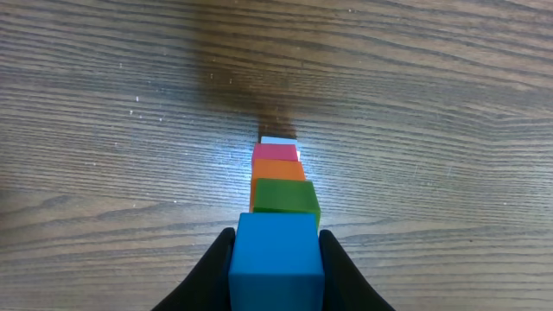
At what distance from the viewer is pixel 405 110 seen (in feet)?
0.648

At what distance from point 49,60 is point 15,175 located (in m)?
0.095

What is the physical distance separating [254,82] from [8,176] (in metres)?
0.200

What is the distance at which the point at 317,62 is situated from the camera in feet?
0.610

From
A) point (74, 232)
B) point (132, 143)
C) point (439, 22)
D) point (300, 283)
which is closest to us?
point (300, 283)

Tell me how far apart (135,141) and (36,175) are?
8.4cm

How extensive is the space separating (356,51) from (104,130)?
0.182 metres

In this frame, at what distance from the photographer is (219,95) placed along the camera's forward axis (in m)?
0.192

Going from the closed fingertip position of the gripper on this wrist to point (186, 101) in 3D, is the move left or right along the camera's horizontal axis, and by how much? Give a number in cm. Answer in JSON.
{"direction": "left", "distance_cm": 6.3}

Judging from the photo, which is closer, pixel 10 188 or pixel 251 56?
pixel 251 56

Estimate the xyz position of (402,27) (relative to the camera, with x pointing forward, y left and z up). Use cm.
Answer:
(18.0, -8.1, 8.5)

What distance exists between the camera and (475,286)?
0.829 ft

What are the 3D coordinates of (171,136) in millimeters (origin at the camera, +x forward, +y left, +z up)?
(202, 75, 16)

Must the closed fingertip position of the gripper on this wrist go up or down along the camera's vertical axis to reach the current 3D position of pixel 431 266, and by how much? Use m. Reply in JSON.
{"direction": "down", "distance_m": 0.065}

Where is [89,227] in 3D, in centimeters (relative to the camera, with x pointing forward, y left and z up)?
(22.7, 15.2, -5.6)

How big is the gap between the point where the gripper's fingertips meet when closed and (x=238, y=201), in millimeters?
126

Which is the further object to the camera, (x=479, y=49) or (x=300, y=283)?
(x=479, y=49)

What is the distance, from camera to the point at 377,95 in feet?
0.636

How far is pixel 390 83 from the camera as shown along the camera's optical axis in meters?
0.191

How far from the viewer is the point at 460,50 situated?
0.608 feet

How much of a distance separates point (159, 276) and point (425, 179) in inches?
9.26

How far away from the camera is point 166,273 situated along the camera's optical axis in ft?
0.800

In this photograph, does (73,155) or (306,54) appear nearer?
(306,54)

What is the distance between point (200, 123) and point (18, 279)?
0.220 meters

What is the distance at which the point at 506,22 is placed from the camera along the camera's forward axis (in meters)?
0.180

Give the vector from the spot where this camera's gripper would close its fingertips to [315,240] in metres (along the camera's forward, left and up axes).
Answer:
(-0.013, -0.011, 0.004)

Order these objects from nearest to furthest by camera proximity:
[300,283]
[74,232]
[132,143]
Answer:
[300,283] < [132,143] < [74,232]
